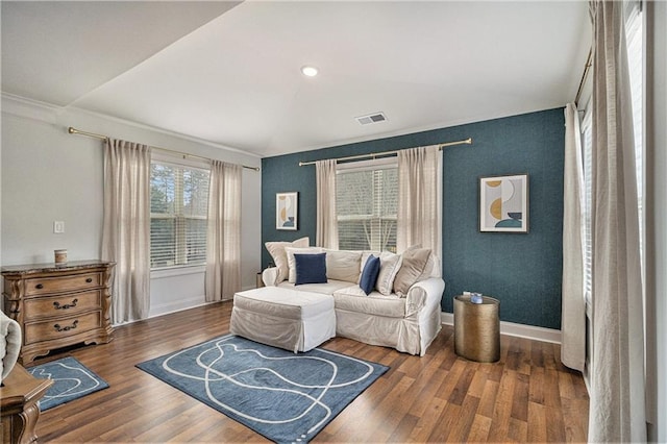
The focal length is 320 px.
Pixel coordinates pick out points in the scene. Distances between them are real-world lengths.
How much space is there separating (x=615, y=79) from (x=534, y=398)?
2095 millimetres

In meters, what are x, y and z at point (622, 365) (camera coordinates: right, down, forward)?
(1.00, 0.49, 1.10)

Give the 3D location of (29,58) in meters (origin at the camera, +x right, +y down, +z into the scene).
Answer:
(-2.27, -1.22, 2.37)

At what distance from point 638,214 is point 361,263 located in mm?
3051

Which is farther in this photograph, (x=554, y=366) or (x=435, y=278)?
(x=435, y=278)

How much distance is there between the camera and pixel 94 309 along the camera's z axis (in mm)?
3264

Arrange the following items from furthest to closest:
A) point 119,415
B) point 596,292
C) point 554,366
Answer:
point 554,366
point 119,415
point 596,292

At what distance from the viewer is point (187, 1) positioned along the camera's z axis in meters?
1.76

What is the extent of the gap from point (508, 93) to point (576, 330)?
2299mm

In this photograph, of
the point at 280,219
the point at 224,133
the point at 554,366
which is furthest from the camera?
the point at 280,219

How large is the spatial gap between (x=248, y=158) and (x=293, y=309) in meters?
3.39

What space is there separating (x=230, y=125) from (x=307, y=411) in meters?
3.67

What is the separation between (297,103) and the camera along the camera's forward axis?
3967 mm

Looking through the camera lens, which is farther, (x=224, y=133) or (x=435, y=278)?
(x=224, y=133)

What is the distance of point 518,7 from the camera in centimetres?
217

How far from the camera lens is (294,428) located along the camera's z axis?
1893 mm

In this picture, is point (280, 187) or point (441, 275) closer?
point (441, 275)

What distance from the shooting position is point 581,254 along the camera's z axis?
8.80 ft

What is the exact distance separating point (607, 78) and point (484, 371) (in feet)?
7.63

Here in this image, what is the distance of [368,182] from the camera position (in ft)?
15.1

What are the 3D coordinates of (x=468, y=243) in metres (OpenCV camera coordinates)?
(1.62, 0.26, 3.80)

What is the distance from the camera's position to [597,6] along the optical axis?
1.35 metres

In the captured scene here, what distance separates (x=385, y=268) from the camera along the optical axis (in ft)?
11.3
